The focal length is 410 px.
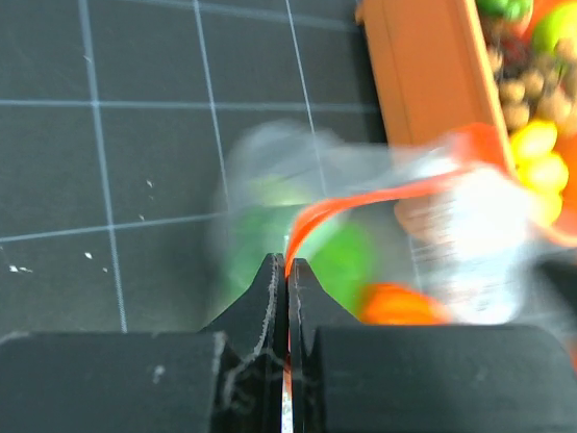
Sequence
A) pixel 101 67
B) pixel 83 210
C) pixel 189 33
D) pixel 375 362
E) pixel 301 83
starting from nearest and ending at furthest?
pixel 375 362 < pixel 83 210 < pixel 101 67 < pixel 189 33 < pixel 301 83

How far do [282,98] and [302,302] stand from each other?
1.201ft

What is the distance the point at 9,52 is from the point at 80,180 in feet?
0.378

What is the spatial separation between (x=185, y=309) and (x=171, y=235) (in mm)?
64

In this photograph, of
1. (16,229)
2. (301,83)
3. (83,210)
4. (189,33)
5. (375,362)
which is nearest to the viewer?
(375,362)

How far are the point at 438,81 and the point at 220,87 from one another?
0.209 meters

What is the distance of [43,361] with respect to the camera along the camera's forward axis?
0.033 m

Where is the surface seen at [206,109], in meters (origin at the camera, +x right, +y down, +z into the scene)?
(-0.078, -0.102, 0.393)

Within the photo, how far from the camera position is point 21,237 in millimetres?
306

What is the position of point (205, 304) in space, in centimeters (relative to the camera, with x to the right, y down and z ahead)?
(-7.2, 7.7, 35.8)

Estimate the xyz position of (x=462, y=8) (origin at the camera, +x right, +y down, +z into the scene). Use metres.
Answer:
(0.147, -0.175, 0.338)

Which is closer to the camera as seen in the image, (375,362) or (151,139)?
(375,362)

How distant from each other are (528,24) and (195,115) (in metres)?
0.413

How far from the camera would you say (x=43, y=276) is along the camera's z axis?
30.8 cm

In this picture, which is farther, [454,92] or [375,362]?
[454,92]

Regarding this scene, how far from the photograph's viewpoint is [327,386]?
0.108 ft

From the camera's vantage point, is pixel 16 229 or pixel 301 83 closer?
pixel 16 229

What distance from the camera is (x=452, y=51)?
1.170 ft

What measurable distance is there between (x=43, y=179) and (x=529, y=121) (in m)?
0.434

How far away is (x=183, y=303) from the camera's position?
350mm

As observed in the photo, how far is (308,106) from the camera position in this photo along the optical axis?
17.58 inches

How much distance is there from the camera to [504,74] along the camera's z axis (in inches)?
16.01

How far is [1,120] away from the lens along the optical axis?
1.033ft
